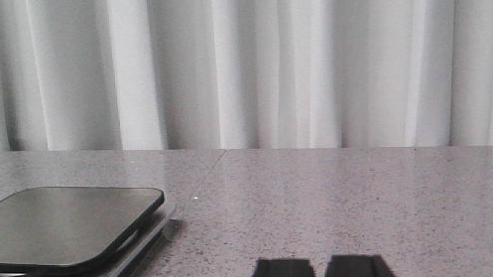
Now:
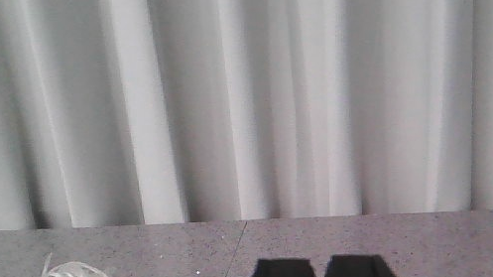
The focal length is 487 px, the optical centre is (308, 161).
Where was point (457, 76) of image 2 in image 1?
[440, 8]
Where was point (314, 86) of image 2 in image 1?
[300, 16]
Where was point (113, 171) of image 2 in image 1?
[93, 98]
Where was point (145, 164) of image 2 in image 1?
[126, 89]
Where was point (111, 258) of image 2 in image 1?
[86, 169]
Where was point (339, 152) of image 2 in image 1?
[322, 84]
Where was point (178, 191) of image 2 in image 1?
[158, 119]
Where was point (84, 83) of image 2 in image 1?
[69, 3]
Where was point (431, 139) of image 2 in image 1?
[412, 73]
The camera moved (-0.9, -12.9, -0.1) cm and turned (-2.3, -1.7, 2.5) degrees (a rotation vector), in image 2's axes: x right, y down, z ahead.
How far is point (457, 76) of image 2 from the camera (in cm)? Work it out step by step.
Same point in image 1: (440, 8)
Lens distortion: small
With the camera's turn undone = (440, 8) rotated by (2.3, 1.7, -2.5) degrees = (450, -21)
Disparity in y = -21 − 76 = -97 px
Pixels from centre = -21 − 161 = -182 px
Depth = (focal length × move down − pixels from centre × move ahead) ÷ disparity = (487 × (-12.9) − (-182) × (-0.1)) ÷ (-97) = (-6282.3 − 18.2) ÷ (-97) = -6300.5 ÷ (-97) = 65.0 cm
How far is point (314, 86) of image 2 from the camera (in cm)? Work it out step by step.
Same point in image 1: (300, 16)
Lens distortion: small
With the camera's turn undone = (300, 16) rotated by (2.3, 1.7, -2.5) degrees = (308, -5)
Disparity in y = -5 − 86 = -91 px
Pixels from centre = -5 − 161 = -166 px
Depth = (focal length × move down − pixels from centre × move ahead) ÷ disparity = (487 × (-12.9) − (-166) × (-0.1)) ÷ (-91) = (-6282.3 − 16.6) ÷ (-91) = -6298.9 ÷ (-91) = 69.2 cm
